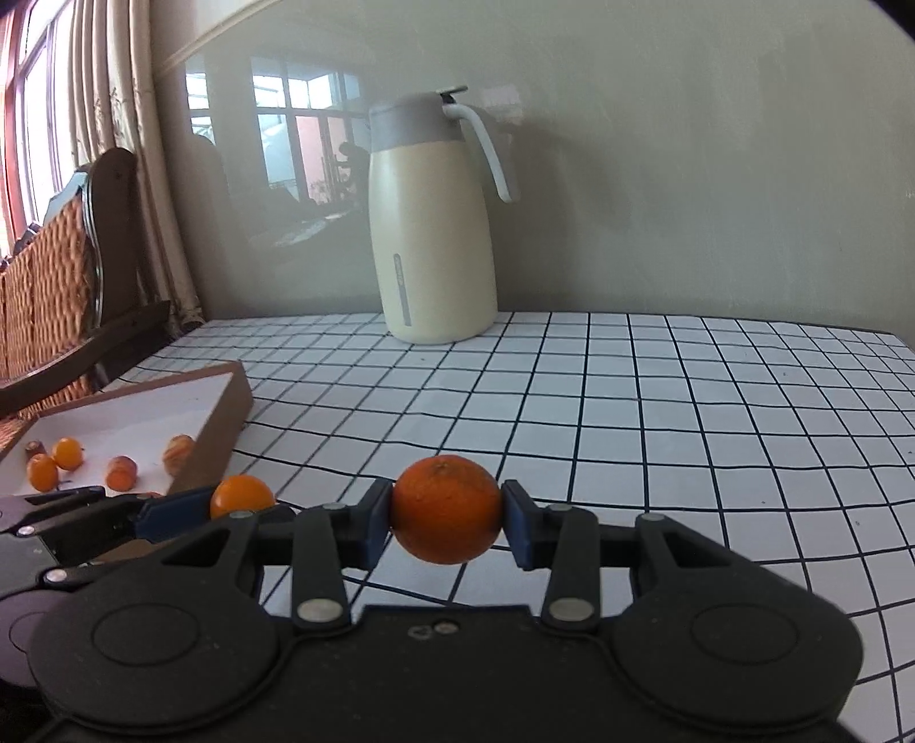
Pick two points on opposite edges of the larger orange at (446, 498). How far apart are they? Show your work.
Actual span: about 3.4 cm
Opposite edges: (446, 455), (446, 564)
Span in pixels = 564 - 455 = 109 px
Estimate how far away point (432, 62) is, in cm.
42.5
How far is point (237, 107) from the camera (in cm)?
52.8
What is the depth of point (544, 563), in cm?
9.3
